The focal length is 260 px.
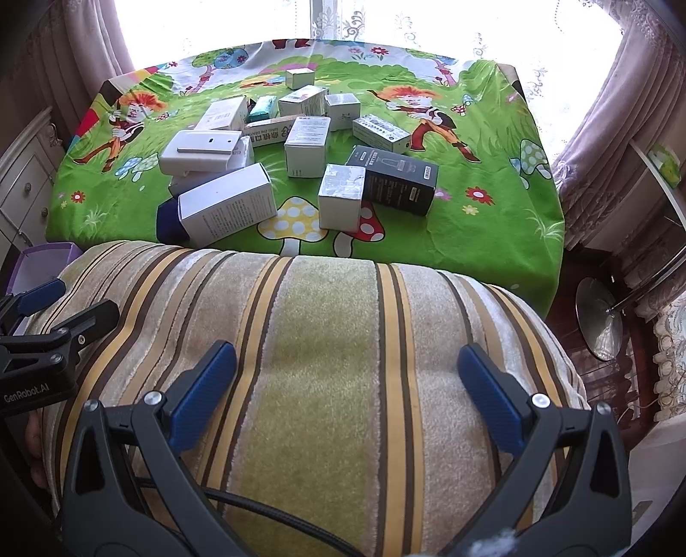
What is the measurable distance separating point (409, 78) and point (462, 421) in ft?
1.965

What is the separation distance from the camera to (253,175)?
0.211 meters

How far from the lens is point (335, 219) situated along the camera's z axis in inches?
8.57

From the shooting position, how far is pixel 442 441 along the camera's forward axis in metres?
0.080

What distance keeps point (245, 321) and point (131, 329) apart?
7.6 cm

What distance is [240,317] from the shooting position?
12.1 centimetres

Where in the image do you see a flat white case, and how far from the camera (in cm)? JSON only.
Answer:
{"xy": [199, 148], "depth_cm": 21.1}

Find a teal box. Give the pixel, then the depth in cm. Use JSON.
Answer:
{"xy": [261, 107], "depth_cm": 31.2}

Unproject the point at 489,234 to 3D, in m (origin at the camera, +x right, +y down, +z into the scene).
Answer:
(0.143, -0.031, 0.236)

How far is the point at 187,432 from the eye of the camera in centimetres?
6.1

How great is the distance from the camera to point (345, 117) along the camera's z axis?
0.307 metres

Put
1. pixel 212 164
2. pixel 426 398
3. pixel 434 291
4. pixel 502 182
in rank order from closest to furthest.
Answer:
pixel 426 398 → pixel 434 291 → pixel 212 164 → pixel 502 182

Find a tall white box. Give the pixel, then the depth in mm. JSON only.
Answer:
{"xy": [306, 145], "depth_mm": 236}

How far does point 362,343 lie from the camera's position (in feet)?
0.370

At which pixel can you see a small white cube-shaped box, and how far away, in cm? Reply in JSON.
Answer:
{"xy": [341, 197], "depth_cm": 19.5}

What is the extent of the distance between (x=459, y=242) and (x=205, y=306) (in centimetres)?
21.3

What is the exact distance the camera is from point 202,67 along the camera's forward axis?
483 mm

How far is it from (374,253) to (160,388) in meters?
0.183

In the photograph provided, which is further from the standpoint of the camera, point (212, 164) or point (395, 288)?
point (212, 164)

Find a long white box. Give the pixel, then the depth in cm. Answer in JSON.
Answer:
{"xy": [227, 205], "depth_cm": 20.0}

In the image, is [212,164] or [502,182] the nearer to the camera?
[212,164]

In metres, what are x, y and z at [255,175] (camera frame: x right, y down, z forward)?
(-0.080, -0.078, 0.211)

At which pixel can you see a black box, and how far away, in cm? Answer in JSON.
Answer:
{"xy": [397, 179], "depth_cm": 21.9}
